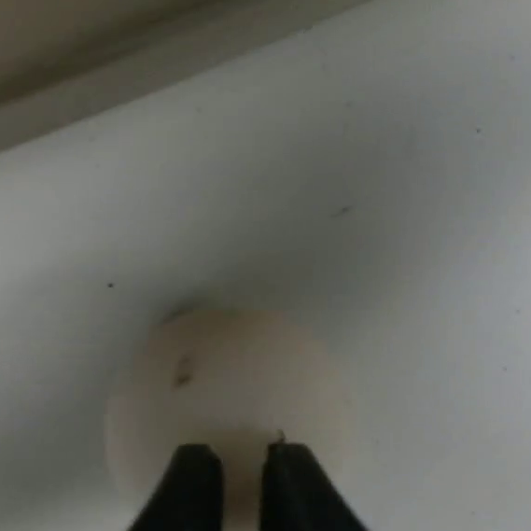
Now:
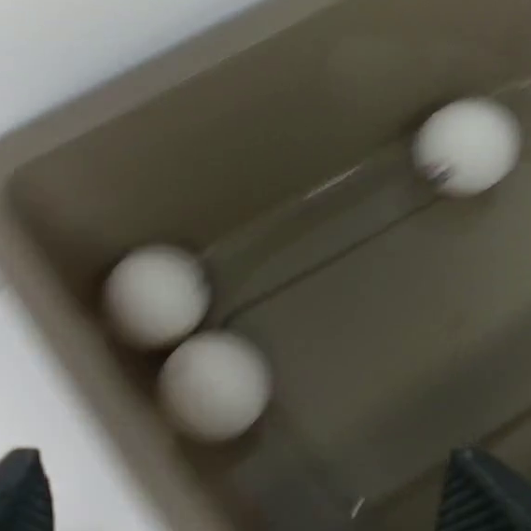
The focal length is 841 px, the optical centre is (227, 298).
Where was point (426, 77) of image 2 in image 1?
out of view
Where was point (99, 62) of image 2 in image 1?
out of view
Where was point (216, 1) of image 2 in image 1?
out of view
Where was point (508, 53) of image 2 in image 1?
out of view
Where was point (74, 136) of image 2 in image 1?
out of view
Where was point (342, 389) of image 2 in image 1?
out of view
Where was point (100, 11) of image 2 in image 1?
out of view
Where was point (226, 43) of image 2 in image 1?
out of view
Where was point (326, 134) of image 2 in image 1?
out of view
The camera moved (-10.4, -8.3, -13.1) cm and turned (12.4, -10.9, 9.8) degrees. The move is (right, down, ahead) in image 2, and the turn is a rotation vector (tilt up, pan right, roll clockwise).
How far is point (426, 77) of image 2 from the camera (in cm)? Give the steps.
Match in image 1: out of view, so can't triangulate
Depth by eye: about 37.6 cm
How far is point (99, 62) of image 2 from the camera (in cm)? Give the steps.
Match in image 1: out of view, so can't triangulate
Depth by eye: about 30.0 cm
